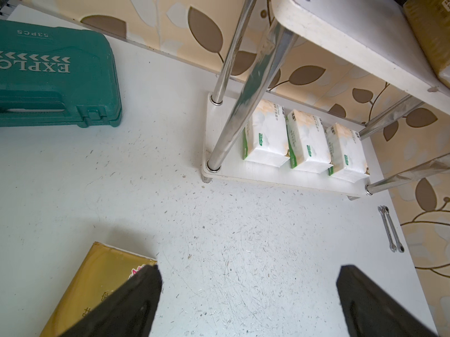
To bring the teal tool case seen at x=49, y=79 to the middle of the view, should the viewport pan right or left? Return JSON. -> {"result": "left"}
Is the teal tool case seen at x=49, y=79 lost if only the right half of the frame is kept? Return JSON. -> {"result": "yes"}
